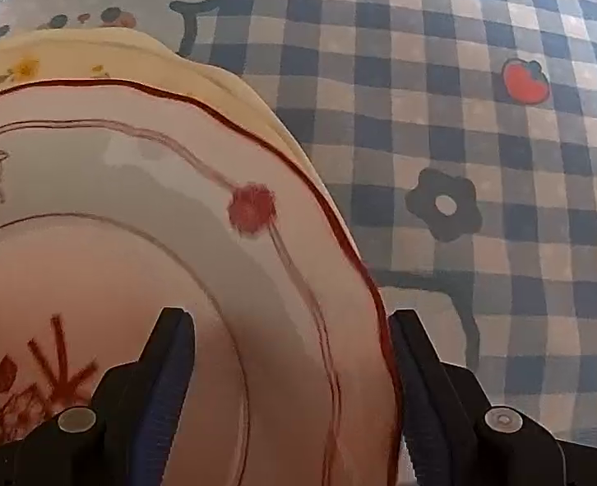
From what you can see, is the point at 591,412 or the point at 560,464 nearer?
the point at 560,464

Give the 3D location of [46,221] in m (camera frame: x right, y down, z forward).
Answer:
(-0.073, -0.005, 0.133)

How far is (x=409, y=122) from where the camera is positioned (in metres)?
0.19

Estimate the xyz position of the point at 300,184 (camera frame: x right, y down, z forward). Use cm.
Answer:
(0.0, -1.4, 11.7)

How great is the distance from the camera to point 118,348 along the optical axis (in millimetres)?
127

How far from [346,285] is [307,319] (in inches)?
0.43

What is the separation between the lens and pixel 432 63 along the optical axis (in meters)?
0.19

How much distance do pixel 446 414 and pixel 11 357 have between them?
115 millimetres

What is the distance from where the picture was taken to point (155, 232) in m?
0.13

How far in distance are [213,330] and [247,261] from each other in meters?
0.02

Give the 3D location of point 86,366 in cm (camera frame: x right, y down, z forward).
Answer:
(-5.6, 3.4, 12.5)

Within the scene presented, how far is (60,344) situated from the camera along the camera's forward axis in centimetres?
12.7

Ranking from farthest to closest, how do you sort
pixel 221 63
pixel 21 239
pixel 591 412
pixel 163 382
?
pixel 221 63, pixel 591 412, pixel 21 239, pixel 163 382

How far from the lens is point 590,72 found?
0.20m

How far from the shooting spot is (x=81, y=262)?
132 millimetres

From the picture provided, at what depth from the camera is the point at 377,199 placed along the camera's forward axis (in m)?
0.18

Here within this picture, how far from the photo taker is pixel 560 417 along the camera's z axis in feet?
0.53

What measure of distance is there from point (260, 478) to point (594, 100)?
0.659 feet

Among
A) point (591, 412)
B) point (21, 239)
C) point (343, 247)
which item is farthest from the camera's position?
point (591, 412)

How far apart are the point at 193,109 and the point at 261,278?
47mm

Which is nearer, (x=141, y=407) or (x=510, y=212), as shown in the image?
(x=141, y=407)

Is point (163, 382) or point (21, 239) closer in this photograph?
point (163, 382)

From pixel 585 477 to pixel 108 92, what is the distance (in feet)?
0.46
